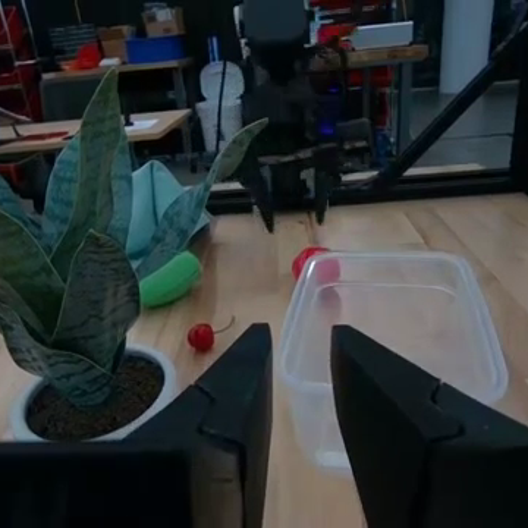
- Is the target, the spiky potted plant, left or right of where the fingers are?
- Left.
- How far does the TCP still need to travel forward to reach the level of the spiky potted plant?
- 93 mm.
